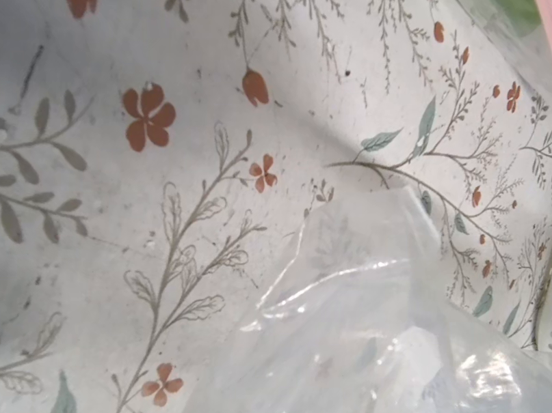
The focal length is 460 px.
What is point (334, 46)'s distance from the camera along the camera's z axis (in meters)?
0.178

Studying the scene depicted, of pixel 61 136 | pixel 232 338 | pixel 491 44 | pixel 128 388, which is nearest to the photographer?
pixel 61 136

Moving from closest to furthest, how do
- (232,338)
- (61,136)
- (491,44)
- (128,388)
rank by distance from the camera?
1. (61,136)
2. (128,388)
3. (232,338)
4. (491,44)

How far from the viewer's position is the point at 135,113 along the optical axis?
131mm

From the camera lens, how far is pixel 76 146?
121mm

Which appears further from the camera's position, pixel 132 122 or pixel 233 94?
pixel 233 94

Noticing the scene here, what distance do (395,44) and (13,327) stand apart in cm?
17.1

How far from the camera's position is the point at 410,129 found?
0.718 feet

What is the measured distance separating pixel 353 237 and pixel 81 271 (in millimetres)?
116

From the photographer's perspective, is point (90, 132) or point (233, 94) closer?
point (90, 132)

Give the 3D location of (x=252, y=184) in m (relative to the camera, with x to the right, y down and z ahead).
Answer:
(-0.008, -0.006, 0.161)

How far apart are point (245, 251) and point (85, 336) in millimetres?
59

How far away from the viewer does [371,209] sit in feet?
0.678

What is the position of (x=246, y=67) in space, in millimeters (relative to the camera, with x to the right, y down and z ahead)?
(-9, -40, 153)

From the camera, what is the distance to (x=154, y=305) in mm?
141

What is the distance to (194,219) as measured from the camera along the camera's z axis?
0.483 feet

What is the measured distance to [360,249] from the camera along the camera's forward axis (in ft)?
0.671

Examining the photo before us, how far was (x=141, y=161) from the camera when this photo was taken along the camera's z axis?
133 millimetres

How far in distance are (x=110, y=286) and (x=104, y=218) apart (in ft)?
0.061

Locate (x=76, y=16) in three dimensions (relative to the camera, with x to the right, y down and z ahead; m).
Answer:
(-0.048, -0.042, 0.118)

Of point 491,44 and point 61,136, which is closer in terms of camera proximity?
point 61,136

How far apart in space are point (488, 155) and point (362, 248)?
120 millimetres

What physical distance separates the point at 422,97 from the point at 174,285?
144 millimetres
